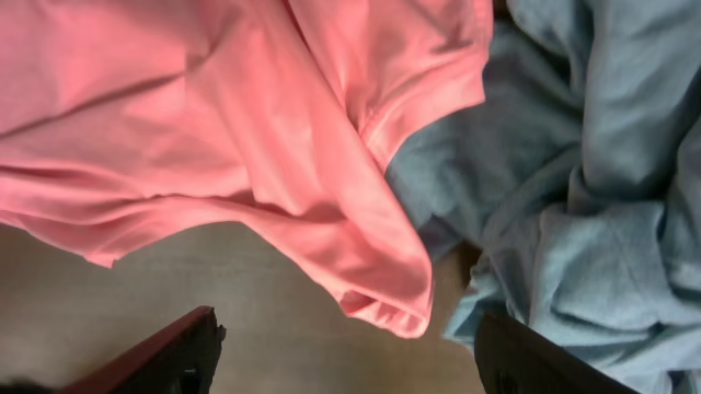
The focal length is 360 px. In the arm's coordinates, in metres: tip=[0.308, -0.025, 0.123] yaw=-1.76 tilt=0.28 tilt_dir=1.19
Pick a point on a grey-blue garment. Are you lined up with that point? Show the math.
Grey-blue garment: at (551, 175)
Where the gripper would land: (407, 180)
Gap right in the picture: about 0.067 m
Gap up in the picture: about 0.018 m
Picture right, in the arm's axes = (cos(yaw), sin(yaw)) = (cos(-1.76), sin(-1.76)) = (-0.188, -0.982)
Picture up, in the arm's axes = (-sin(yaw), cos(yaw)) = (0.982, -0.188)
Move = gap right * picture right + gap up * picture up = 0.067 * (-0.188, -0.982) + 0.018 * (0.982, -0.188) = (0.005, -0.069) m
New position = tip + move = (0.308, -0.025) + (0.005, -0.069) = (0.313, -0.094) m
Length of the move = sqrt(0.005^2 + (-0.069)^2) = 0.069 m
Lined up (within 0.02 m)? 0.069 >= 0.02, so no
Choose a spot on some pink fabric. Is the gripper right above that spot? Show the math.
Pink fabric: at (198, 111)
Where the gripper would land: (407, 180)
Gap right in the picture: about -0.137 m
Gap up in the picture: about 0.034 m
Picture right, in the arm's axes = (cos(yaw), sin(yaw)) = (cos(-1.76), sin(-1.76)) = (-0.188, -0.982)
Picture up, in the arm's axes = (-sin(yaw), cos(yaw)) = (0.982, -0.188)
Move = gap right * picture right + gap up * picture up = -0.137 * (-0.188, -0.982) + 0.034 * (0.982, -0.188) = (0.059, 0.128) m
New position = tip + move = (0.308, -0.025) + (0.059, 0.128) = (0.367, 0.103) m
Length of the move = sqrt(0.059^2 + 0.128^2) = 0.141 m
Lined up (within 0.02 m)? 0.141 >= 0.02, so no
